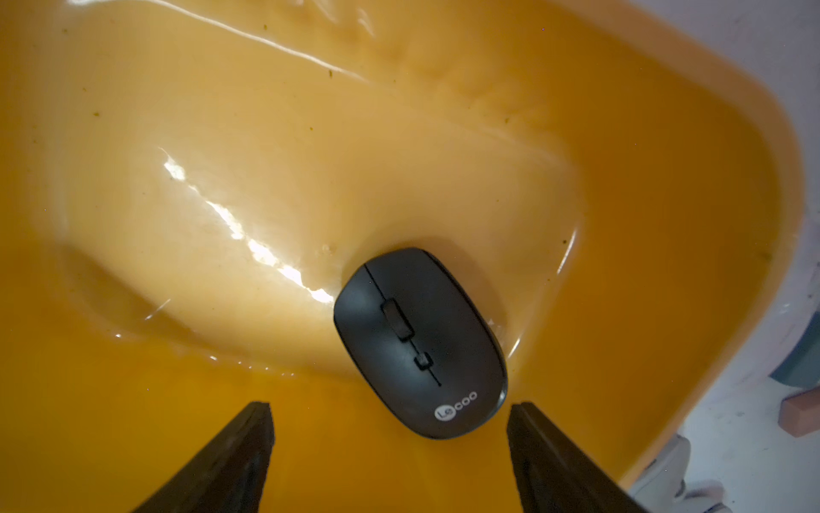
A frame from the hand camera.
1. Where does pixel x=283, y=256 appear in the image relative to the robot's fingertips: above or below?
In the image, pixel x=283, y=256 is above the robot's fingertips.
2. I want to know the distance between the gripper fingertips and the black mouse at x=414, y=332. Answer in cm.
The Euclidean distance from the gripper fingertips to the black mouse at x=414, y=332 is 3.6 cm.
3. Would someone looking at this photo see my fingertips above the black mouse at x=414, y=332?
No.
